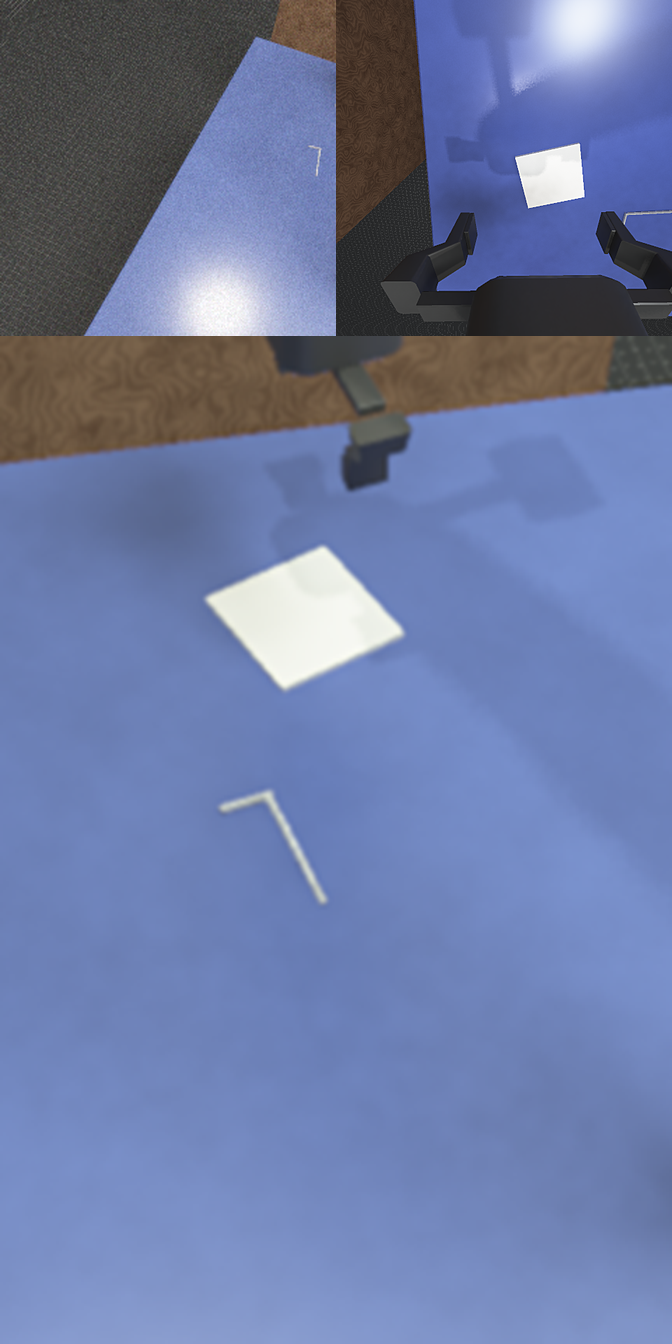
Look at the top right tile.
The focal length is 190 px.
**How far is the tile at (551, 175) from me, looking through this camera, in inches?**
8.0in

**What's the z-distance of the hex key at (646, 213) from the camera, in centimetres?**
21.8cm

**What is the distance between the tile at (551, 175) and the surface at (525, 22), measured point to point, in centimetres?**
13.7cm

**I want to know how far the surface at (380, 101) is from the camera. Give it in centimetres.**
50.9cm

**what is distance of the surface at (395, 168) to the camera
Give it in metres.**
0.613m

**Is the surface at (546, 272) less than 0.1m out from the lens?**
No

